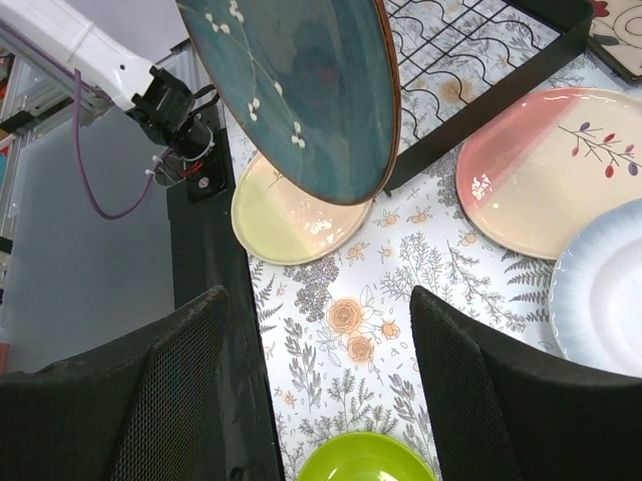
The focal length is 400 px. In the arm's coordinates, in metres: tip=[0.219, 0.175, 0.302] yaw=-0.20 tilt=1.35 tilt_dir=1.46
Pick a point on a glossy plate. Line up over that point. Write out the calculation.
Glossy plate: pixel (596, 285)
Spot straight below the gripper: (424, 384)
Gap right in the image ≈ 0.162 m
Gap up in the image ≈ 0.074 m
Image right, in the arm's axes = (cos(yaw), sin(yaw)) = (cos(-0.20), sin(-0.20)) = (0.980, -0.199)
Image up, in the arm's axes = (-sin(yaw), cos(yaw)) = (0.199, 0.980)
Move = gap right * image right + gap up * image up = 0.162 * (0.980, -0.199) + 0.074 * (0.199, 0.980) = (0.173, 0.040) m
Goal = tip + move = (0.219, 0.175) + (0.173, 0.040) = (0.392, 0.215) m
Length of the move = sqrt(0.173^2 + 0.040^2) = 0.178 m
Lined up already (within 0.02 m)? 0.178 >= 0.02, so no
